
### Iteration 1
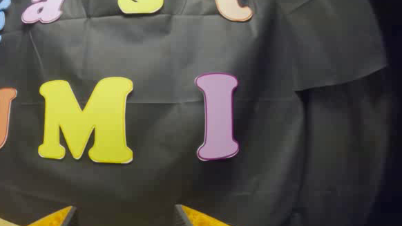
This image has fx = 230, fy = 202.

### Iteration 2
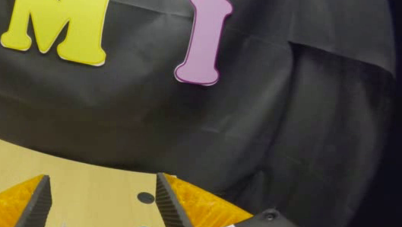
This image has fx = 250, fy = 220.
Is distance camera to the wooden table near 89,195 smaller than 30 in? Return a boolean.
True

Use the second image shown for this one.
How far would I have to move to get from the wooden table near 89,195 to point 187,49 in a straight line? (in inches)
22.5

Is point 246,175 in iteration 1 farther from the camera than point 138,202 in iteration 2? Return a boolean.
True

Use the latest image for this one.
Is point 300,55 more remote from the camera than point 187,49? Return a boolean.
True

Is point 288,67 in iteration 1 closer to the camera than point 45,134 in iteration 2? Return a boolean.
False

